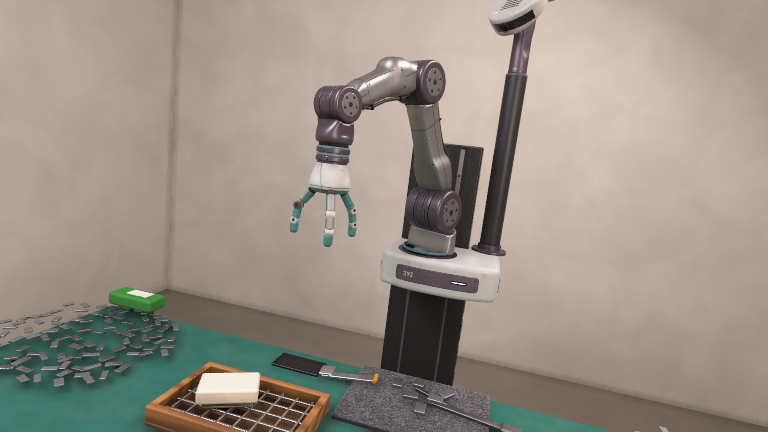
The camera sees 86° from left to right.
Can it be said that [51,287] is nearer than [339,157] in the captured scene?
No

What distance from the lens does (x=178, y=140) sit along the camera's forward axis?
2.923 meters

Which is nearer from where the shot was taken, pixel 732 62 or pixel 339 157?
pixel 339 157

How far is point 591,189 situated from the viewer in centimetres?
227.6

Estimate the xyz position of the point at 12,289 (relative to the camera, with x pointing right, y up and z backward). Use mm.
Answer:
(-1865, -369, -2067)

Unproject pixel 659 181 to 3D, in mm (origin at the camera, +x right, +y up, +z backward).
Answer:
(1463, 183, -2187)

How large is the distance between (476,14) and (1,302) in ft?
9.452

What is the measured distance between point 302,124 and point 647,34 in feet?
6.535

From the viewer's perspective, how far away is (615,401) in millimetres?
2272

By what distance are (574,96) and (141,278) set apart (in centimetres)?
298.9

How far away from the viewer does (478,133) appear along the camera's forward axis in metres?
2.394

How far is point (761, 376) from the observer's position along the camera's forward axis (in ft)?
7.134

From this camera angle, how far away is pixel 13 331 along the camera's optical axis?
6.896 ft

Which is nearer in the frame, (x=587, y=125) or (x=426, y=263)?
(x=426, y=263)

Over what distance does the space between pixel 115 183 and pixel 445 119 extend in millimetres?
2057

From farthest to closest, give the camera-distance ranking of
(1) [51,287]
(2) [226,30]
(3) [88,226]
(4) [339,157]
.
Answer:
(2) [226,30] > (3) [88,226] > (1) [51,287] > (4) [339,157]

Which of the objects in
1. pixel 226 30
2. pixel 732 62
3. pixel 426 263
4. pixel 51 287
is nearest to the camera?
pixel 426 263

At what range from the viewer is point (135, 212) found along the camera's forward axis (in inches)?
107.12

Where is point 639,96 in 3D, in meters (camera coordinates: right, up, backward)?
(1.342, 0.628, -2.163)

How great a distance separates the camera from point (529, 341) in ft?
8.078

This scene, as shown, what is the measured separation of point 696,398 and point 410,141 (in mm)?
2147

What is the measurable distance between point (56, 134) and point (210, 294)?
4.557 feet

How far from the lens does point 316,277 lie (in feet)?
9.100
